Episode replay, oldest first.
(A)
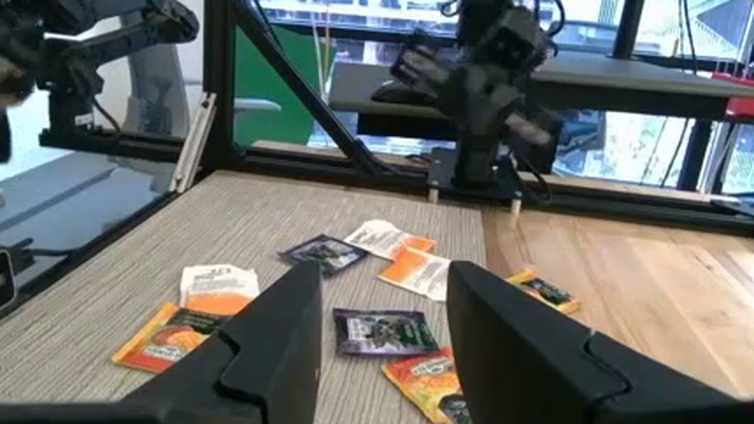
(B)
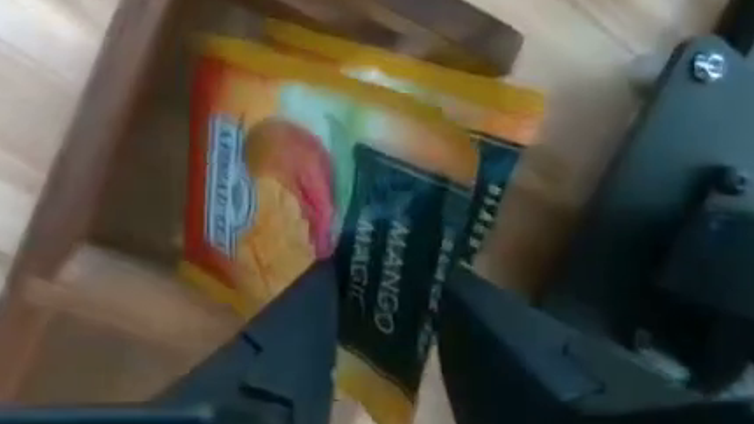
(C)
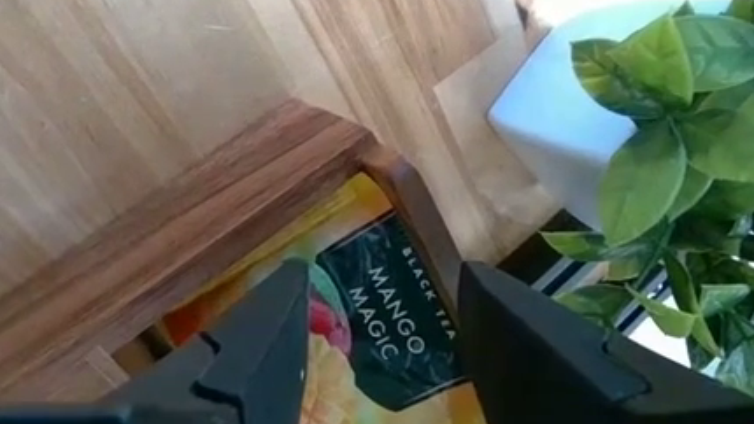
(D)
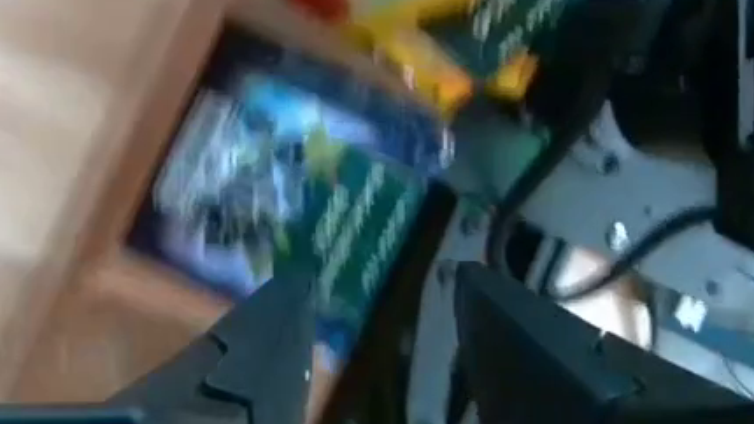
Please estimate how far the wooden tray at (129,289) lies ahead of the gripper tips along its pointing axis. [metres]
0.031m
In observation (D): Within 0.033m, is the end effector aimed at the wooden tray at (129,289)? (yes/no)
no
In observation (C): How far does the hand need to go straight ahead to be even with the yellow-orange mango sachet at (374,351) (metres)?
0.023m
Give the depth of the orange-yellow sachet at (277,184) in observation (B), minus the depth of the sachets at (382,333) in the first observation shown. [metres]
-0.326m
